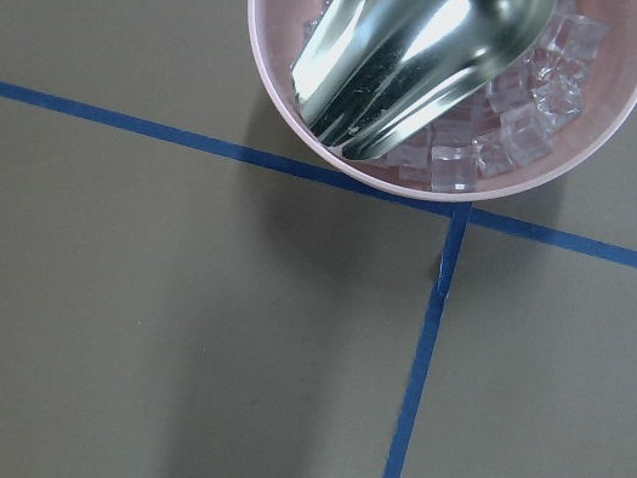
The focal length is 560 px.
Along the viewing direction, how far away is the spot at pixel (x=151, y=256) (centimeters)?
Somewhere near 36.8 centimeters.

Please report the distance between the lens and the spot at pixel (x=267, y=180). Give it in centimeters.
Maybe 37.0 centimeters.

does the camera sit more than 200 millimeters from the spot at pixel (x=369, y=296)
yes

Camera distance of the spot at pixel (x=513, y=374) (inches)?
Roughly 13.8 inches from the viewpoint.

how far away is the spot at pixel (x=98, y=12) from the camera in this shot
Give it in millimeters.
388 millimeters, roughly.

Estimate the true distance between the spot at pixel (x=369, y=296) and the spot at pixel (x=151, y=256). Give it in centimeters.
About 14.5 centimeters, straight-line.

